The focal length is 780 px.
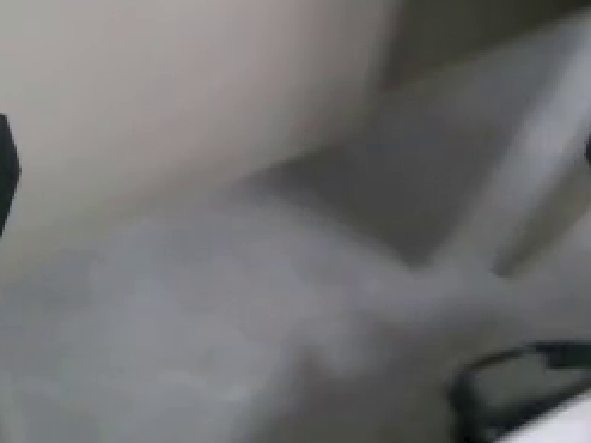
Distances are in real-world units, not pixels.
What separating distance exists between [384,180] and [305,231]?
4.07 inches

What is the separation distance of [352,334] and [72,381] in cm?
28.4

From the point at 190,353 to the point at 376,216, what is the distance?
24.2 cm

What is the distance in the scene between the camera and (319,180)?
33.40 inches

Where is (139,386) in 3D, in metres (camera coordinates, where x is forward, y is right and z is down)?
(0.779, -0.154, 0.163)

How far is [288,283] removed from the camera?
81.7 cm

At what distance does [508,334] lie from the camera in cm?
81.7

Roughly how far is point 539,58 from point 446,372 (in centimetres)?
37.4

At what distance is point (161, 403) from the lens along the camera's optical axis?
2.549 feet

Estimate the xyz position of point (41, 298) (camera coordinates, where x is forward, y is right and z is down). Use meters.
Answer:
(0.788, -0.258, 0.077)

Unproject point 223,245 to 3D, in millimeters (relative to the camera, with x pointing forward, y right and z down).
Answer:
(820, -75, 24)

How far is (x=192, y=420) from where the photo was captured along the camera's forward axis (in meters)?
0.776

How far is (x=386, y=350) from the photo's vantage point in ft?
2.647

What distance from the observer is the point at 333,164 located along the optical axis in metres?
0.857

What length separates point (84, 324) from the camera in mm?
787

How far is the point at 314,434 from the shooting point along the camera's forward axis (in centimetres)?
78.1

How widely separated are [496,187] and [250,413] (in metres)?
0.354

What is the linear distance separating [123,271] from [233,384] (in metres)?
0.160
